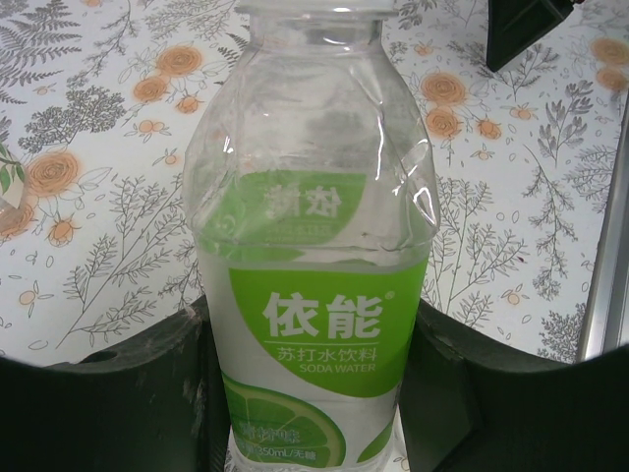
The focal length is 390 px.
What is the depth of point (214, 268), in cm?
8.2
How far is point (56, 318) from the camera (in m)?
0.237
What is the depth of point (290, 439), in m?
0.106
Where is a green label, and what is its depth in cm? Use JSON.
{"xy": [337, 328], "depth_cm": 8.5}
